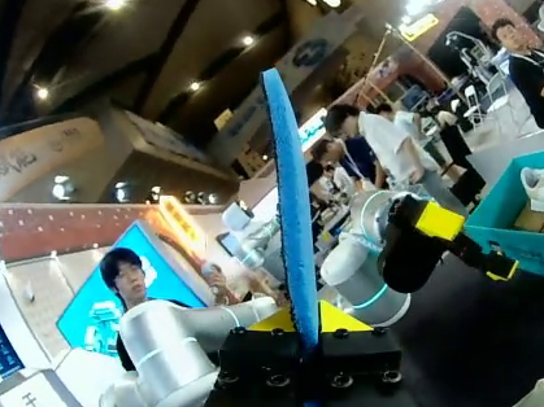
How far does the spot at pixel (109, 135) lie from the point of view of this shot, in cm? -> Approx. 408.6 centimetres.
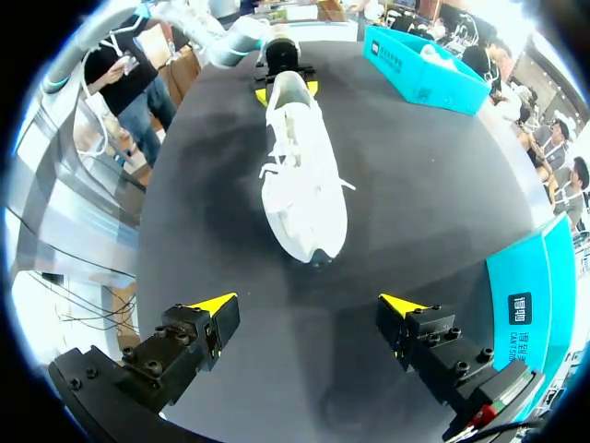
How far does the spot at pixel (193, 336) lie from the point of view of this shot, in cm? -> Approx. 6.0 centimetres.
